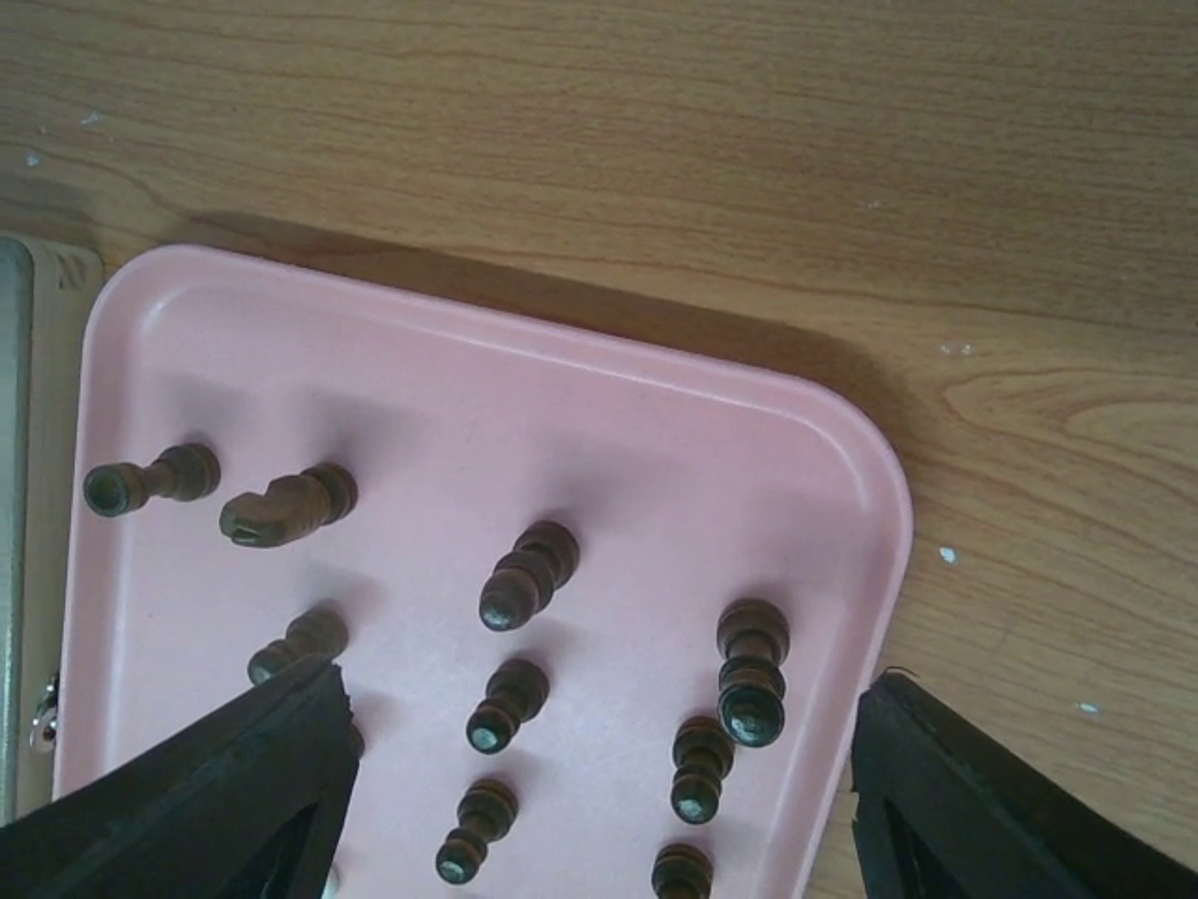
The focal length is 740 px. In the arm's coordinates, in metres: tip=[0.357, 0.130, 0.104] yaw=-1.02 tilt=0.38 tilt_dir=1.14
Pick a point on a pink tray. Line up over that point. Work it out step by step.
Pink tray: pixel (708, 482)
Where the gripper would land: (689, 536)
Error right in the picture ≈ 0.004 m
Error up in the picture ≈ 0.014 m
Picture right, in the arm's axes = (cos(yaw), sin(yaw)) = (cos(-1.02), sin(-1.02)) = (0.523, -0.852)
Picture up, in the arm's axes = (-sin(yaw), cos(yaw)) = (0.852, 0.523)
Move = error right × picture right + error up × picture up = 0.004 × (0.523, -0.852) + 0.014 × (0.852, 0.523) = (0.014, 0.004) m
Target = tip + move = (0.357, 0.130) + (0.014, 0.004) = (0.371, 0.134) m
Distance to move = √(0.014² + 0.004²) = 0.015 m
Lined up before moving (within 0.02 m)? 0.015 < 0.02, so yes
